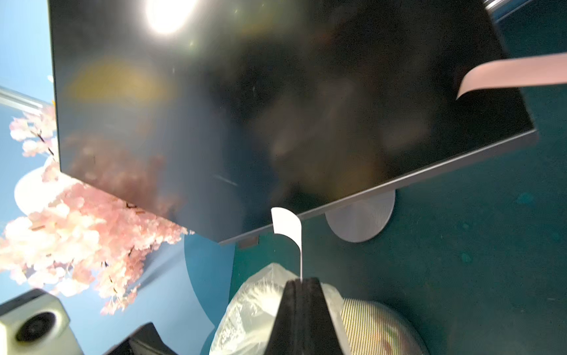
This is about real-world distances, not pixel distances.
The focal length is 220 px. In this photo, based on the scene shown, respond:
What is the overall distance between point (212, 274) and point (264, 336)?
24.33 inches

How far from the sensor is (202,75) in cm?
21.6

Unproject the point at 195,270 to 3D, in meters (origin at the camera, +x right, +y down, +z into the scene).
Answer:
(-0.333, 0.328, 0.878)

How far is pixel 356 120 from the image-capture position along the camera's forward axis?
215 millimetres

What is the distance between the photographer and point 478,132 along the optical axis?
0.626ft

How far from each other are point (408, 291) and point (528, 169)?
261 mm

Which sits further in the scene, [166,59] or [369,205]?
[369,205]

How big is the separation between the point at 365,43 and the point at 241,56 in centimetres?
10.4

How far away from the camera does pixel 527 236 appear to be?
0.984 ft

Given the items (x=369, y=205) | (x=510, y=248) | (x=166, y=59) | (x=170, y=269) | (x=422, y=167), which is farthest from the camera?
(x=170, y=269)

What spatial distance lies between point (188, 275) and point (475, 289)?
860 millimetres

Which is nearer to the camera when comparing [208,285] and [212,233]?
[212,233]

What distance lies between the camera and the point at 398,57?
0.162m

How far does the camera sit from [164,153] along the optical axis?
33.2cm

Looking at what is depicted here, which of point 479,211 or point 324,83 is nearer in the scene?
point 324,83

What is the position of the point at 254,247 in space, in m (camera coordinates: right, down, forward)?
(-0.105, 0.240, 0.843)

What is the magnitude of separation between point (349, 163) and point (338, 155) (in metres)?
0.017

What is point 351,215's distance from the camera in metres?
0.527

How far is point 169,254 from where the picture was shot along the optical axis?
84.0 centimetres

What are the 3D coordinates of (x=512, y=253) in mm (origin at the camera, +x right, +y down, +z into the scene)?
(329, 102, 307)

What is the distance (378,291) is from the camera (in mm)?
442

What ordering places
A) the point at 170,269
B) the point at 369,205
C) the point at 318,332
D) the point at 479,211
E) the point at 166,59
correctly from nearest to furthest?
the point at 318,332
the point at 166,59
the point at 479,211
the point at 369,205
the point at 170,269

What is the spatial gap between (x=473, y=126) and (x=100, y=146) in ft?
1.570
